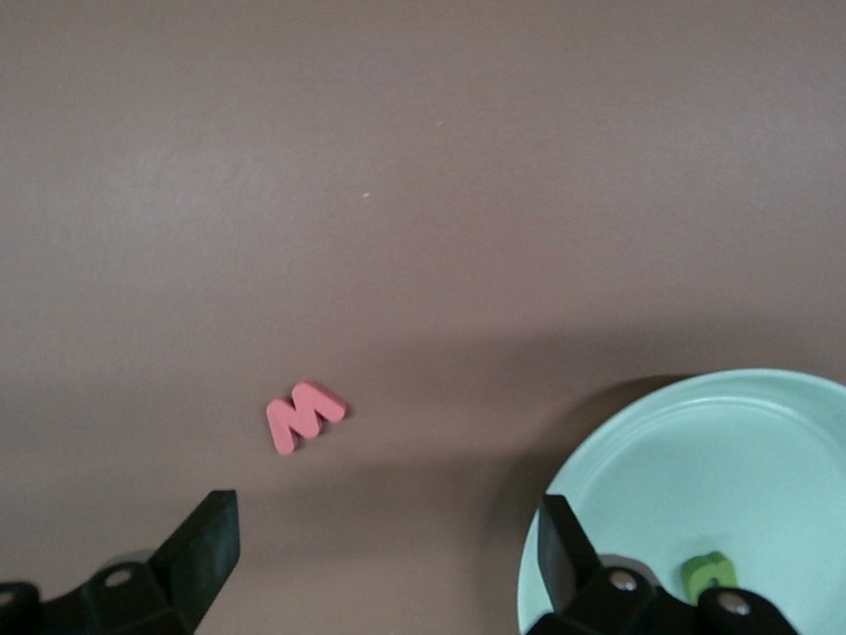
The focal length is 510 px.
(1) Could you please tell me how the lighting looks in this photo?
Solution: Fairly dim, with soft shadows.
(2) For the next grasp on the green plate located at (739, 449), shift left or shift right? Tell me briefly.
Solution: Confirmed: right.
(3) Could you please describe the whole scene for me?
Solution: A plain brownish surface is seen from above, with a pink letter-shaped piece resembling an M or W lying on it. At the lower right is part of a pale mint-green plate holding a small green piece, which is partly hidden. Two black gripper fingers reach in from the bottom of the view.
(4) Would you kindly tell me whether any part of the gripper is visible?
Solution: Yes, its black fingers are.
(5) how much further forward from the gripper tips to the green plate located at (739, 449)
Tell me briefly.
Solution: 72 mm.
